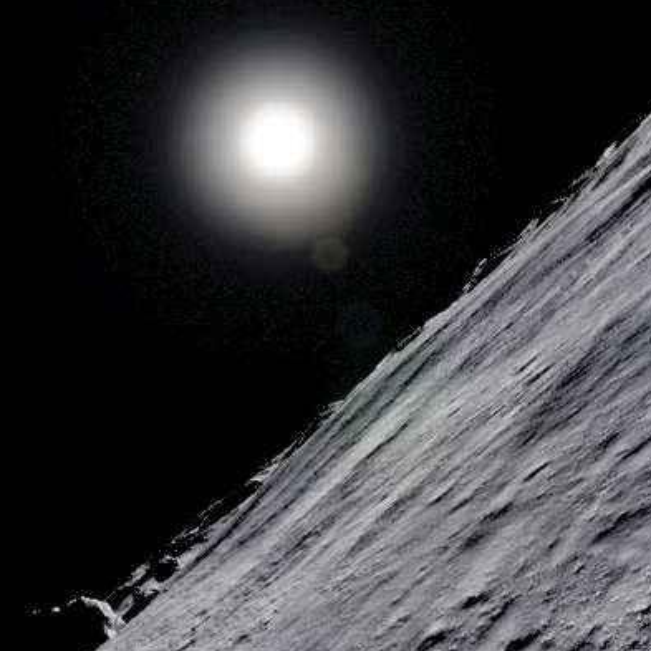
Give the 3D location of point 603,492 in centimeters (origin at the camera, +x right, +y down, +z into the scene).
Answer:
(489, 290, 935)

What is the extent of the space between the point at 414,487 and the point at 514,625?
12154 millimetres

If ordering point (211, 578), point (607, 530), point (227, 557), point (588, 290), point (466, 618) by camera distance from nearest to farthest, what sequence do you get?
point (607, 530)
point (466, 618)
point (588, 290)
point (211, 578)
point (227, 557)

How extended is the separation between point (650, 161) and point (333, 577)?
59.8 meters

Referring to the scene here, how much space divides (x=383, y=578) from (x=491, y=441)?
567 centimetres

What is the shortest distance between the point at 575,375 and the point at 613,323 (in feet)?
8.83

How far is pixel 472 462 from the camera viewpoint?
17.0 m

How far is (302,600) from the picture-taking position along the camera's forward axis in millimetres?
19151

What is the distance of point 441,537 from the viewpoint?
13.8 metres

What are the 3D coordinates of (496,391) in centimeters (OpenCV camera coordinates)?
(749, 283, 2311)

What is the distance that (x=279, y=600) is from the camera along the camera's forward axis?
2201 cm

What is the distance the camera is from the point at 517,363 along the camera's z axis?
24.2 metres

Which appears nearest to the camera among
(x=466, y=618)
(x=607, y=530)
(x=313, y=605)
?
(x=607, y=530)

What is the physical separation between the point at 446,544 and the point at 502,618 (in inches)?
177

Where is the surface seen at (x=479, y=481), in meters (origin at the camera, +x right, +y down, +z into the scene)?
(4.35, 4.31, 15.07)

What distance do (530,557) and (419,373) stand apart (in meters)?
46.3

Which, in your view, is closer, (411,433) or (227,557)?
(411,433)

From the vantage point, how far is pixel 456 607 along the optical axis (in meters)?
10.1

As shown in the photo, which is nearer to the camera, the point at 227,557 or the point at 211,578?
the point at 211,578

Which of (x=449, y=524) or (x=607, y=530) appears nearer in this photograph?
(x=607, y=530)

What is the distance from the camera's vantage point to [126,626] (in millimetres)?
61464

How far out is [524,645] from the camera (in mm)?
7721

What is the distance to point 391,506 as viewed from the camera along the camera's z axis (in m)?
20.8
